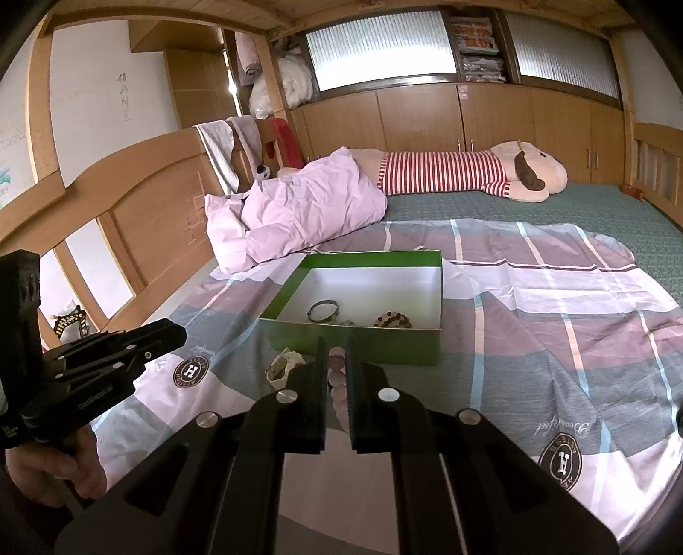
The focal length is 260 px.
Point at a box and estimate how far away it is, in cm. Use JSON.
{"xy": [368, 284], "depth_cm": 52.6}
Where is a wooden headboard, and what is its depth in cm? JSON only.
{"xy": [143, 193], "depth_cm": 52.6}
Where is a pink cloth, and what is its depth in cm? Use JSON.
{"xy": [285, 214], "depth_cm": 70.9}
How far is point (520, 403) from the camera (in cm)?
24.1
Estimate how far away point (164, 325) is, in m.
0.168
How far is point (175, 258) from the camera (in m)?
0.645
